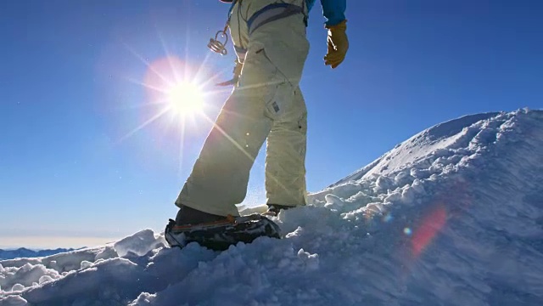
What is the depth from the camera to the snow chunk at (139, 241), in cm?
276.0
